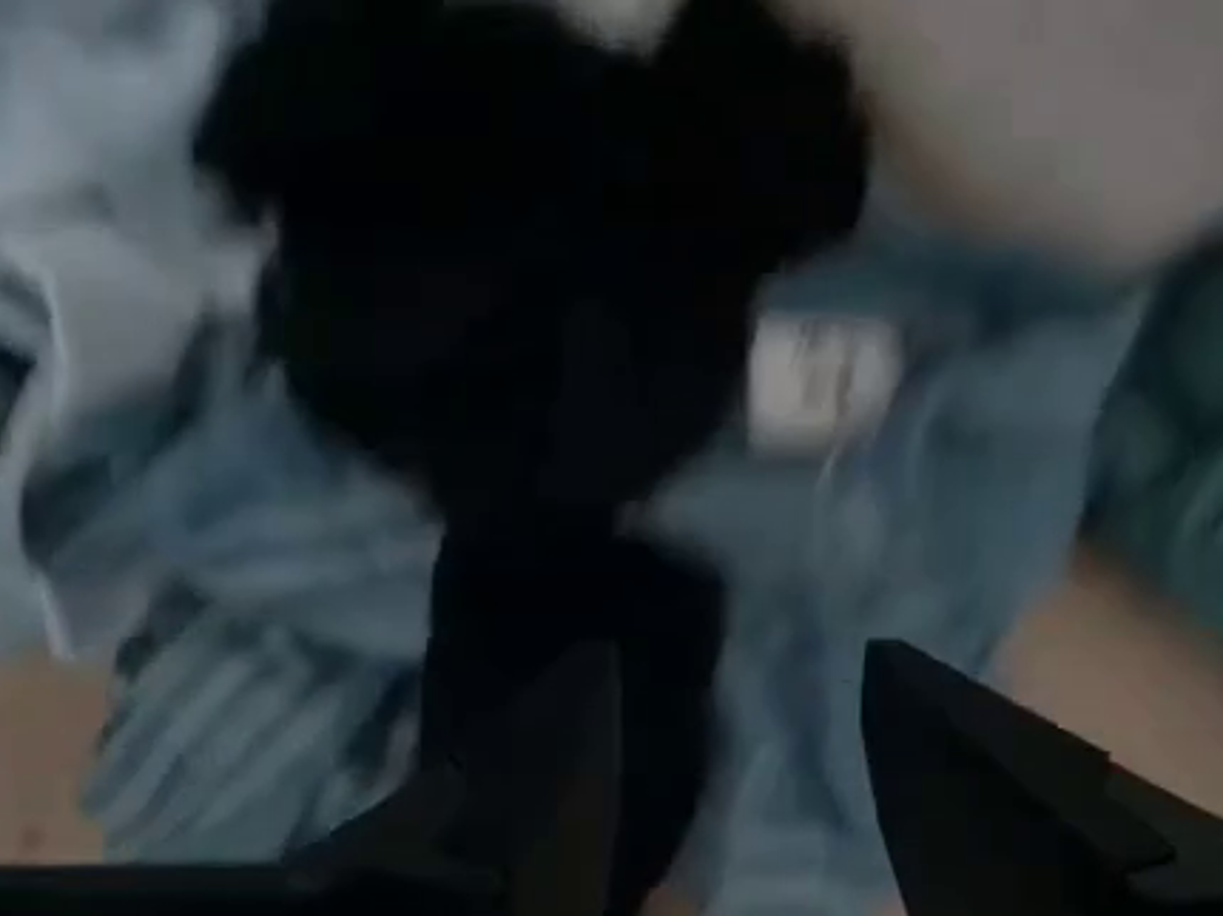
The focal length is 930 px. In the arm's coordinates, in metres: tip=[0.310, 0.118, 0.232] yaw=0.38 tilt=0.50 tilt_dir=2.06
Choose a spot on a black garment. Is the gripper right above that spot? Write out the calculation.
Black garment: at (536, 271)
Where the gripper would land: (727, 657)
Offset right in the image ≈ -0.050 m
Offset up in the image ≈ 0.102 m
Image right, in the arm's axes = (cos(yaw), sin(yaw)) = (cos(0.38), sin(0.38)) = (0.929, 0.371)
Image up, in the arm's axes = (-sin(yaw), cos(yaw)) = (-0.371, 0.929)
Move = offset right * image right + offset up * image up = -0.050 * (0.929, 0.371) + 0.102 * (-0.371, 0.929) = (-0.084, 0.076) m
New position = tip + move = (0.310, 0.118) + (-0.084, 0.076) = (0.226, 0.194) m
Length of the move = sqrt((-0.084)^2 + 0.076^2) = 0.113 m
Lined up (within 0.02 m)? 0.113 >= 0.02, so no
